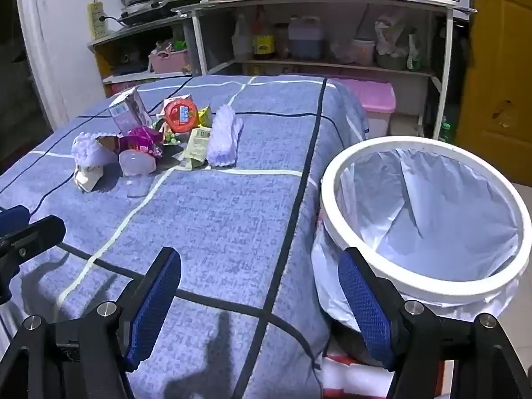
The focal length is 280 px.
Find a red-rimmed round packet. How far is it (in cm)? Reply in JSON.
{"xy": [180, 114], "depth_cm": 35.6}
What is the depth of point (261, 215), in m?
0.243
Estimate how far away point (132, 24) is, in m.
1.148
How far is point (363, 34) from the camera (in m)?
1.167
